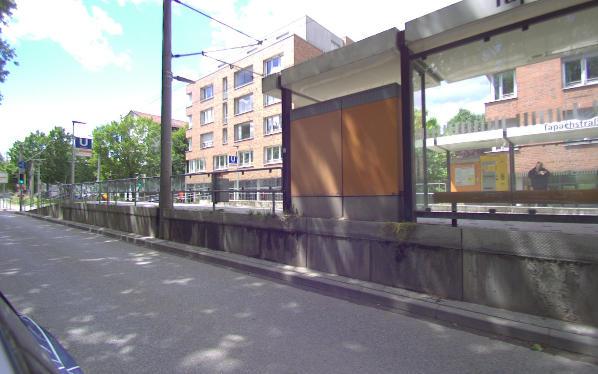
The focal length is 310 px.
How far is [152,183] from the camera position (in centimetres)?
5843

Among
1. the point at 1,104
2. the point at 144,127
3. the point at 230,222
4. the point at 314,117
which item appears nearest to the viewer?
the point at 314,117

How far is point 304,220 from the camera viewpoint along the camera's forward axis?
528 cm

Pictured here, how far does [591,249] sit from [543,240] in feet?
1.17

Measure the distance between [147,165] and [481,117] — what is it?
6175cm

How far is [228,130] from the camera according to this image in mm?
33668

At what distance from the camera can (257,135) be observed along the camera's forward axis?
30485mm

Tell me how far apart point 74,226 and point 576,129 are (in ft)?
61.7

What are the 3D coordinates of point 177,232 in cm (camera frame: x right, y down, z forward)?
(-305, 119, 813)

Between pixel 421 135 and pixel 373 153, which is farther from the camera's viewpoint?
pixel 373 153

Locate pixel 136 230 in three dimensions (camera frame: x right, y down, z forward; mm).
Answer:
(-4977, 1360, 9801)

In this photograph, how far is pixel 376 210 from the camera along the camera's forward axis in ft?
14.7

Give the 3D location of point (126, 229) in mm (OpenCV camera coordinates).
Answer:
(-5666, 1415, 10471)

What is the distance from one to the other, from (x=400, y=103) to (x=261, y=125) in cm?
2659

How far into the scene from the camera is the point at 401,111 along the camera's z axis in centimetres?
428

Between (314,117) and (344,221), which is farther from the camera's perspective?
(314,117)

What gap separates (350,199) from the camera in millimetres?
4774

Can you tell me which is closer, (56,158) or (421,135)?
(421,135)

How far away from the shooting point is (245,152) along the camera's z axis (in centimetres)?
3223

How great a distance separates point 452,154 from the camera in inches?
152

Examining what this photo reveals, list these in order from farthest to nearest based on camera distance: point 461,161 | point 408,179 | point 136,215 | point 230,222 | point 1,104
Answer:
point 1,104, point 136,215, point 230,222, point 408,179, point 461,161

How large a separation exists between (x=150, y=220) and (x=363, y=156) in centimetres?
712

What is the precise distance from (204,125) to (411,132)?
1395 inches
